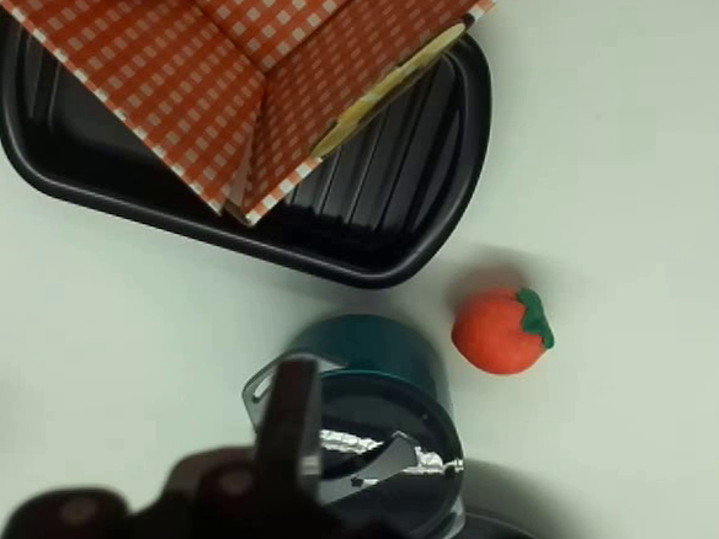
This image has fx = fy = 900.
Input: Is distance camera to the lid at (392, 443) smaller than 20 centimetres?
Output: no
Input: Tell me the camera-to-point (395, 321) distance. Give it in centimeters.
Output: about 54.4 centimetres
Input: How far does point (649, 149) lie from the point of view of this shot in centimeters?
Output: about 50.2 centimetres
